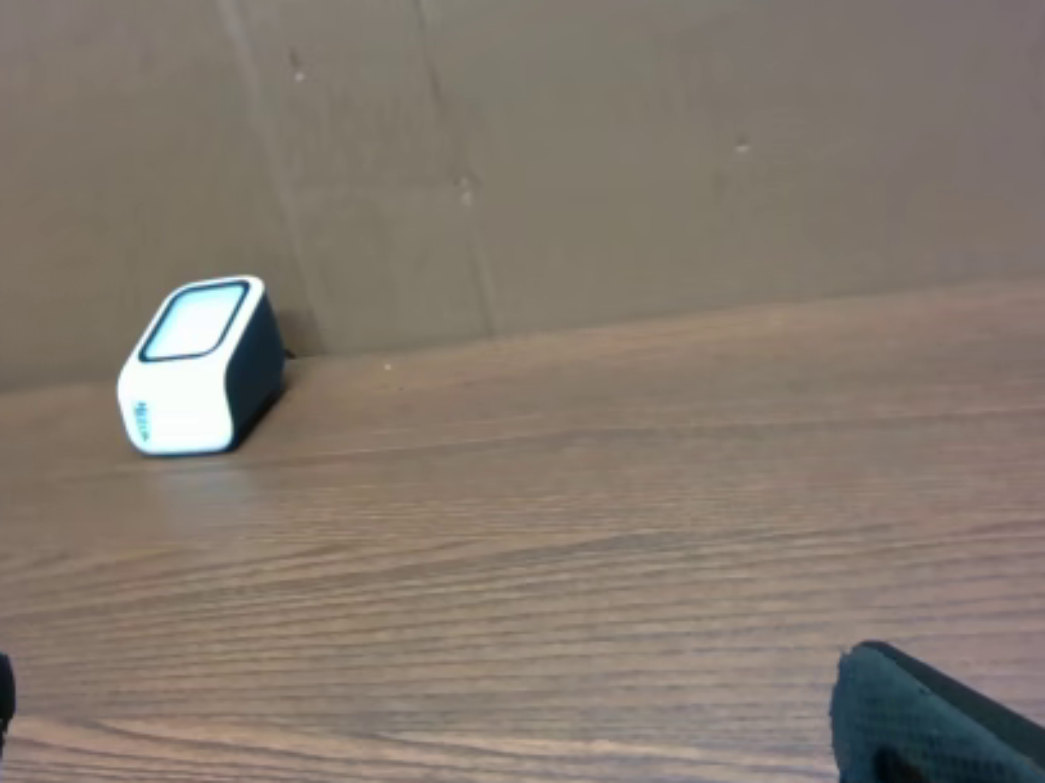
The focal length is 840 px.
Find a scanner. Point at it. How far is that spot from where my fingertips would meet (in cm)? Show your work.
Where the fingertips would meet: pixel (435, 682), depth ≈ 9.5 cm
Scanner: pixel (193, 365), depth ≈ 57.1 cm
Ahead = object depth - fingertip depth = 57.1 - 9.5 = 47.6 cm
Right of the fingertips ≈ -16.6 cm
Down from the fingertips ≈ -4.2 cm
Distance = √(ahead² + right² + down²) = √(47.6² + (-16.6)² + (-4.2)²) = 50.6 cm
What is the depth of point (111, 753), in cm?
35.2
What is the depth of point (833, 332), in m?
0.532
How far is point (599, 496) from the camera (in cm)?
43.4
